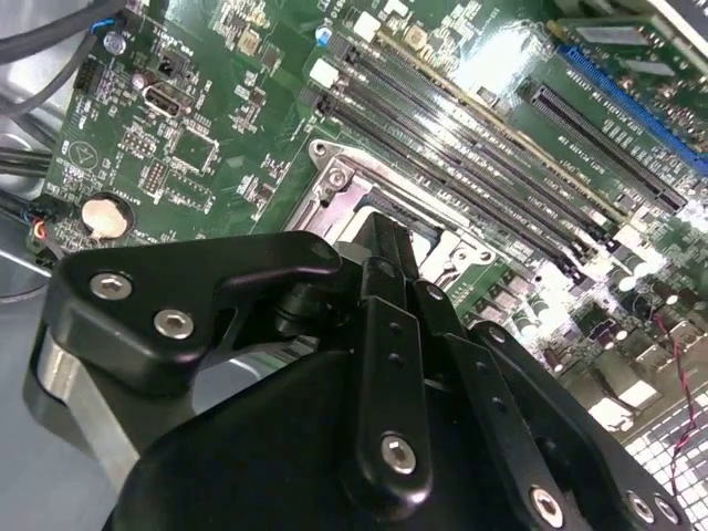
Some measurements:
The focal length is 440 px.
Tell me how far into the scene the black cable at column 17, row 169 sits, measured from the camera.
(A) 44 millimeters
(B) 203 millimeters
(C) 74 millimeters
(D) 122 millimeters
(B) 203 millimeters

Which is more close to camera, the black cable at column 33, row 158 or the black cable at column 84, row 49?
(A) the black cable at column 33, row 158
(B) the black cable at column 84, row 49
(B) the black cable at column 84, row 49

